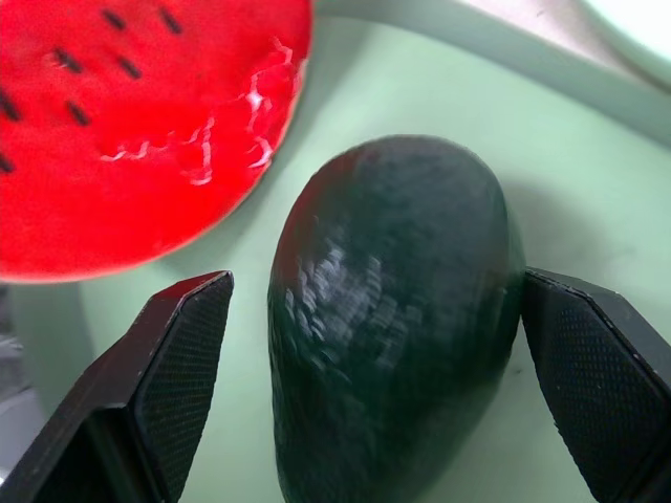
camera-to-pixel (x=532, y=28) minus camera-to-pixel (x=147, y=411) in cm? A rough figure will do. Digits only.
7
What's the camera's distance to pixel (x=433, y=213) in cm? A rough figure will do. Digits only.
8
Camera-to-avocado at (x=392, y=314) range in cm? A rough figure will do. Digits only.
8
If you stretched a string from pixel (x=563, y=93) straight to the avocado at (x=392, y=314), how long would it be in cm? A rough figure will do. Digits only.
10
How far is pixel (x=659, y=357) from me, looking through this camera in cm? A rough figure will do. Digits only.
6
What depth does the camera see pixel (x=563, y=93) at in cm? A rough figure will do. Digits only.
12
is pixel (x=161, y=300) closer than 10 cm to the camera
Yep.
